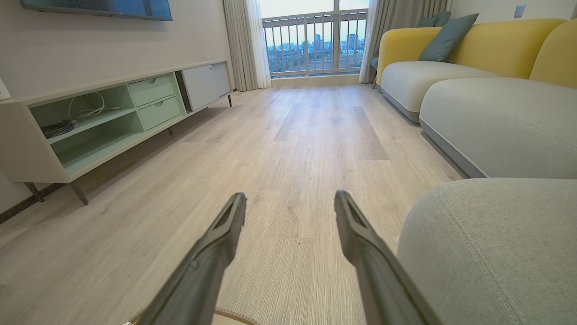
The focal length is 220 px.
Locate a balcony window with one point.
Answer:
[311, 42]

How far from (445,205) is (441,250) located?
0.285ft

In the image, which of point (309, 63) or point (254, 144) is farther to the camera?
point (309, 63)

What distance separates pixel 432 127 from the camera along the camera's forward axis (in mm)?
1335

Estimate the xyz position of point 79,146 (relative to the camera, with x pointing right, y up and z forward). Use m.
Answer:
(-1.277, 0.108, 1.349)

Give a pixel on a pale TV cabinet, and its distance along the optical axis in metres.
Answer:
[89, 122], 1.165 metres

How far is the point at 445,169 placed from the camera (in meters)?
1.127

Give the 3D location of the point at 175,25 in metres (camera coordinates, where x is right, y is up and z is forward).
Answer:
(-1.173, 1.447, 2.315)

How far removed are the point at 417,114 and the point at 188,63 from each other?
7.844ft

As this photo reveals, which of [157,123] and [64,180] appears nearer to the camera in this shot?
[64,180]

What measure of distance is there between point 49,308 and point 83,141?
45.33 inches

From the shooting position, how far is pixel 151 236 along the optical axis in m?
0.883

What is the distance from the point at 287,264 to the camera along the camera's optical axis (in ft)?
2.350

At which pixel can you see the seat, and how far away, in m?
[487,243], 0.303 m

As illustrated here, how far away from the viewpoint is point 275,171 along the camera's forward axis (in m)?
1.267

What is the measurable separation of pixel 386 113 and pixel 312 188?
53.87 inches

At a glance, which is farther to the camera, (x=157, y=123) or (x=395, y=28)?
(x=395, y=28)

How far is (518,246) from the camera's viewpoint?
0.281 meters

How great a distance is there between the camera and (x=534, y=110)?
0.736 meters

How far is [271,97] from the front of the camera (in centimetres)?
317.9
